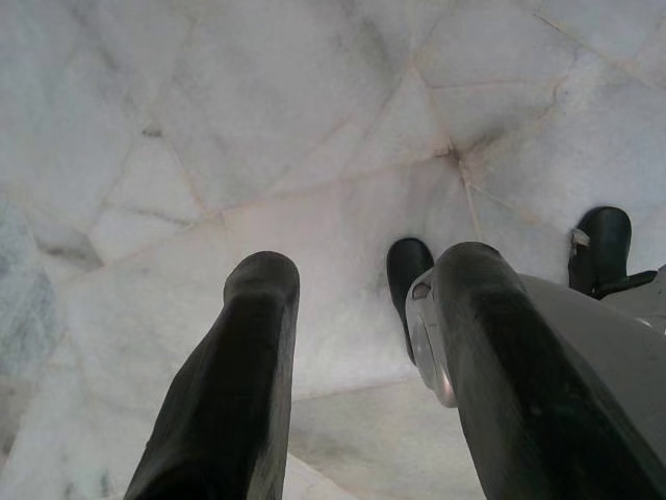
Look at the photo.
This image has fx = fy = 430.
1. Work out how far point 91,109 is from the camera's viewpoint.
64.6 cm
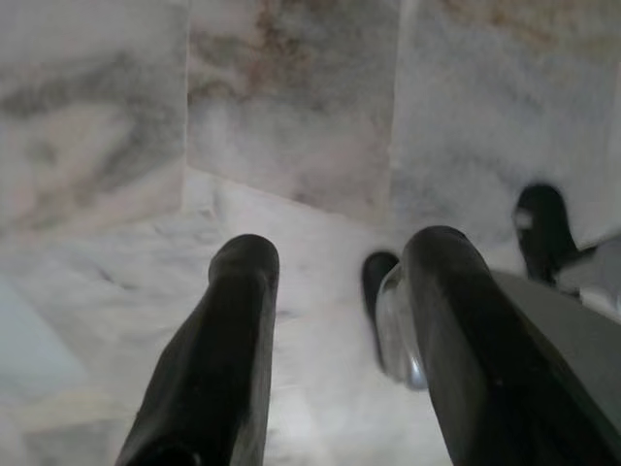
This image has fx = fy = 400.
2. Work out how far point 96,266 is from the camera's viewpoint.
63.4 cm
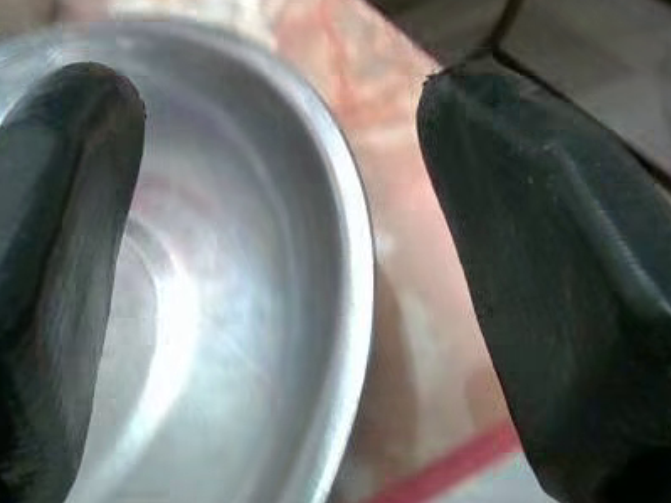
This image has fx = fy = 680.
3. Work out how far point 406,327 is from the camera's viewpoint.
13.9 cm
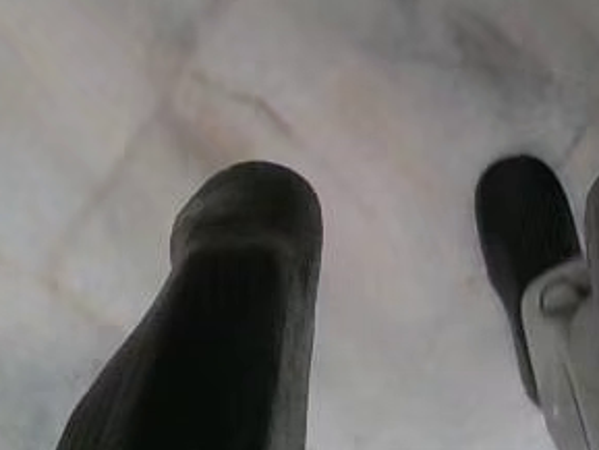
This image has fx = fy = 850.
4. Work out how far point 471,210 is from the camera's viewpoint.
61.5 cm
